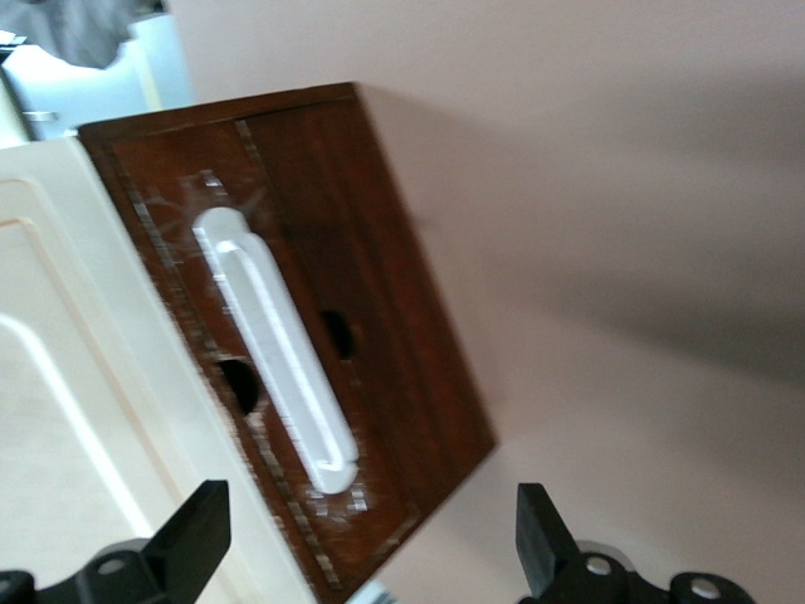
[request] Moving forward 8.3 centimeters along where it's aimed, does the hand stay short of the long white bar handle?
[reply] yes
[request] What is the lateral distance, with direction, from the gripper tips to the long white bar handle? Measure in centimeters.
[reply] left: 7.1 centimeters
